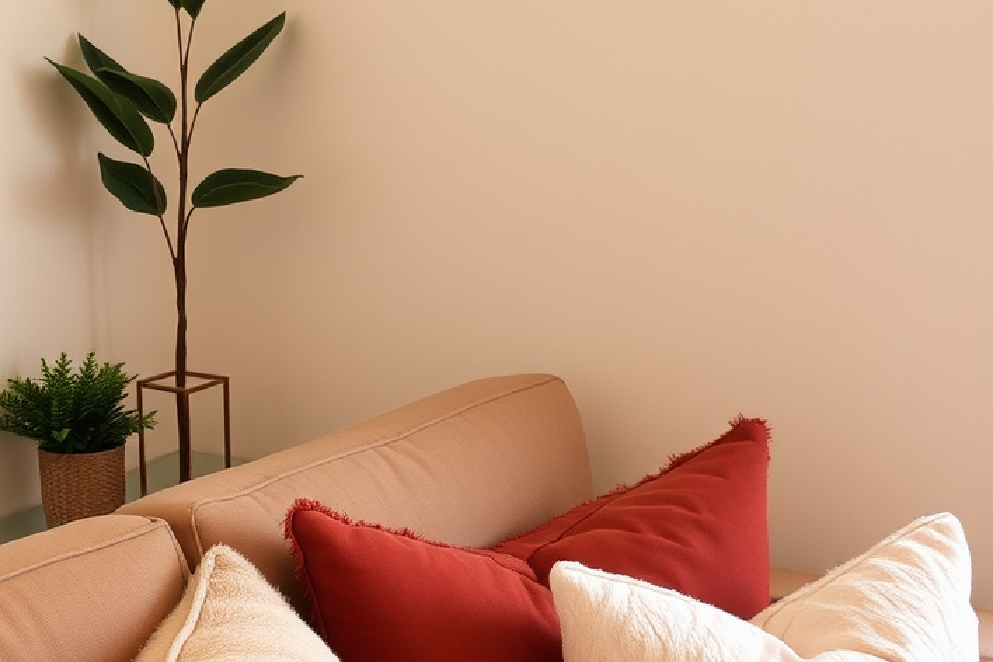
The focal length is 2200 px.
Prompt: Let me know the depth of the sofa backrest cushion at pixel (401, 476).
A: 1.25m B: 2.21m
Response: B

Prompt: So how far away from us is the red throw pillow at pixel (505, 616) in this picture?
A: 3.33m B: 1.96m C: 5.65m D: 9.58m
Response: B

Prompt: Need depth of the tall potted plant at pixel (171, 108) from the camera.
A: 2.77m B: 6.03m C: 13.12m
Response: A

